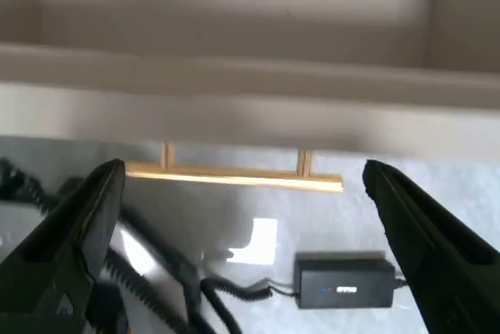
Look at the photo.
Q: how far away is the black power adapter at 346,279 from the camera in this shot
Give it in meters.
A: 0.705
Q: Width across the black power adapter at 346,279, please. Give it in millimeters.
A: 108
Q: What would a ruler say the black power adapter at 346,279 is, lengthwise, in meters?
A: 0.226
